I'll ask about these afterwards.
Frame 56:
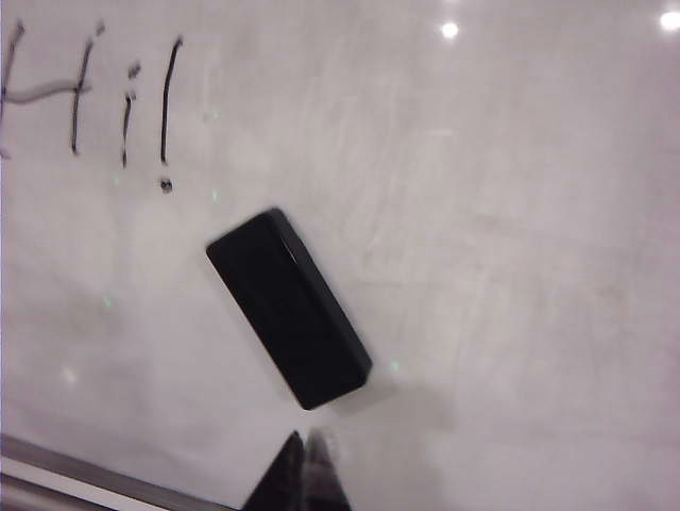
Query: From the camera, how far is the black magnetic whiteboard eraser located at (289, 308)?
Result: Depth: 295 millimetres.
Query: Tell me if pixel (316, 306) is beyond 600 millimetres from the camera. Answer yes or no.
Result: No.
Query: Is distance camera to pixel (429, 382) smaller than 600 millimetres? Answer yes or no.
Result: Yes.
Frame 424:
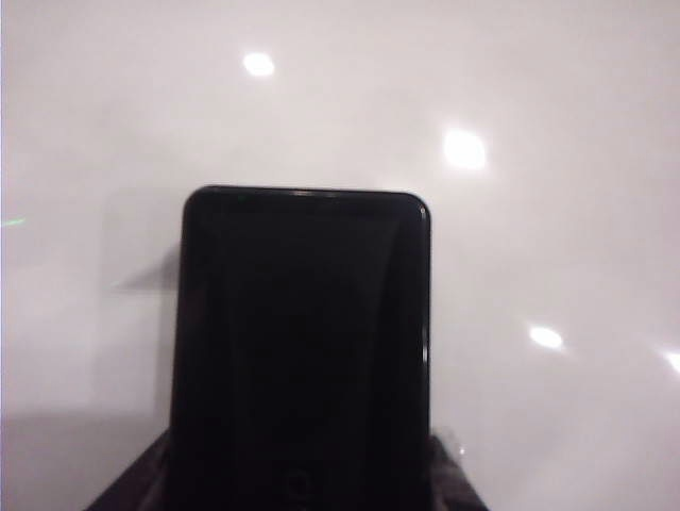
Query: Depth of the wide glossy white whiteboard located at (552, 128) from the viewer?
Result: Maybe 132 millimetres.
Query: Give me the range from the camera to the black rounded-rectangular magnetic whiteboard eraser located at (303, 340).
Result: About 88 millimetres.
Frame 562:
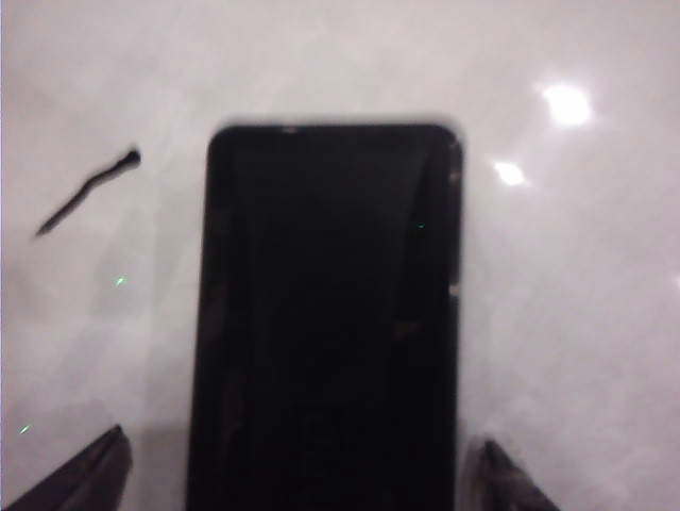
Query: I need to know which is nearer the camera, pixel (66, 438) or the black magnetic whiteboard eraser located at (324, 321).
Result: Going with the black magnetic whiteboard eraser located at (324, 321).
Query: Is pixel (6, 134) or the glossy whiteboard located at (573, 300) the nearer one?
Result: It looks like the glossy whiteboard located at (573, 300) is nearer.
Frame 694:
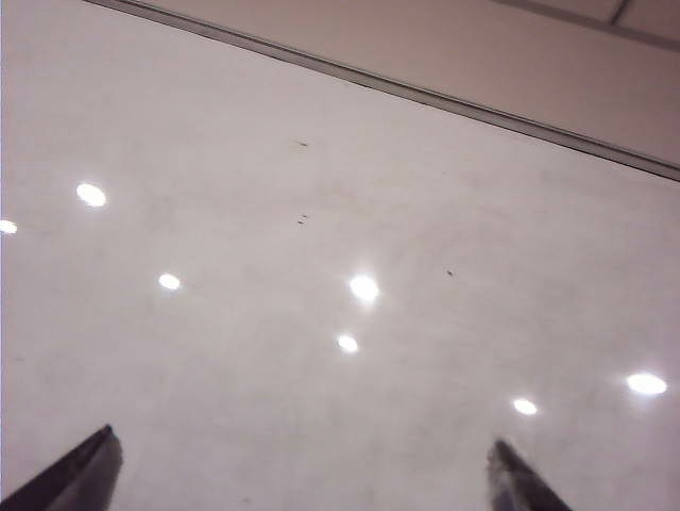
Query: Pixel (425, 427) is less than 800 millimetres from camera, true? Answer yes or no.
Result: Yes.
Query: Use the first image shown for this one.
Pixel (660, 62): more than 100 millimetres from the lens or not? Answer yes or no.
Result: Yes.
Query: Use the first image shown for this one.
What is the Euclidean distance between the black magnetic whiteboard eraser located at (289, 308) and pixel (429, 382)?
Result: It's about 104 millimetres.
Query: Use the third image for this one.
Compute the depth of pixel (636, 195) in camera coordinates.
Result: Close to 106 millimetres.
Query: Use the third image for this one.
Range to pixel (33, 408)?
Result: I'd say 131 millimetres.
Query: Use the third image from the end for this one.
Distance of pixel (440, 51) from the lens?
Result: Roughly 132 millimetres from the viewpoint.
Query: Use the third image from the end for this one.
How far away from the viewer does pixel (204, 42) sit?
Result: Somewhere near 128 millimetres.
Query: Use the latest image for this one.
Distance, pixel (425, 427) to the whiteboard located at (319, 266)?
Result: About 139 millimetres.
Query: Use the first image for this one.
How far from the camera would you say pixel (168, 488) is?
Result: Roughly 378 millimetres.
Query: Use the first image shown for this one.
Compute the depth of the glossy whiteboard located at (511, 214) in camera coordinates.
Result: Roughly 280 millimetres from the viewpoint.
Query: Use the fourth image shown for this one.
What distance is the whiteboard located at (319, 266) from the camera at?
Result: I'd estimate 372 millimetres.
